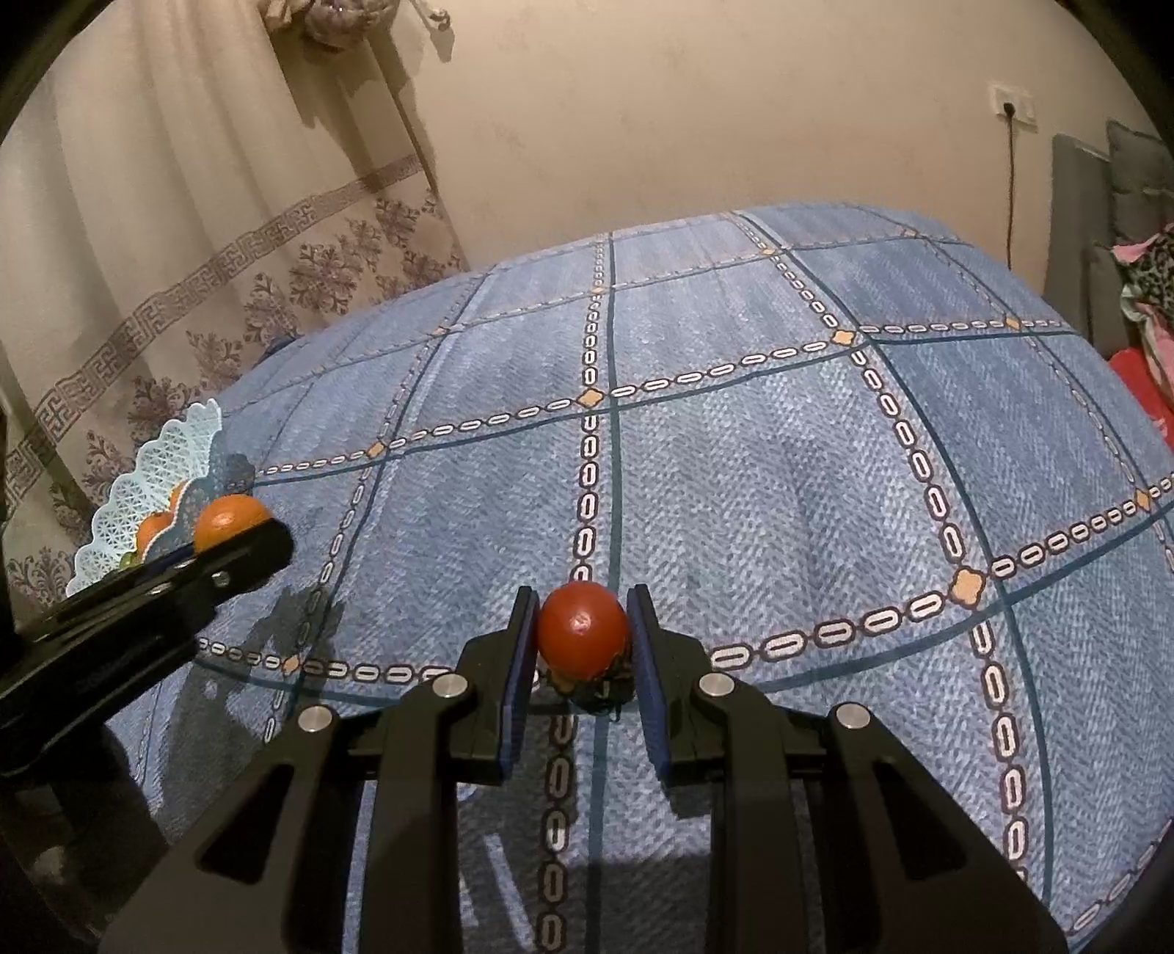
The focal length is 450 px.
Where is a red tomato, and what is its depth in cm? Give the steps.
Position in the image: (580, 617)
Opposite edges: (547, 663), (613, 596)
Apparent size = √((613 − 547)² + (663 − 596)²) = 94 px
True size ≈ 2.3 cm
Depth = focal length × true size ÷ apparent size = 450 × 2.3 ÷ 94 = 11.0 cm
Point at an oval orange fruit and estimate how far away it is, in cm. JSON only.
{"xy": [230, 514], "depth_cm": 13.0}
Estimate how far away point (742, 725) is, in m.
0.063
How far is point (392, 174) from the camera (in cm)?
80.2
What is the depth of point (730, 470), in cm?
16.0
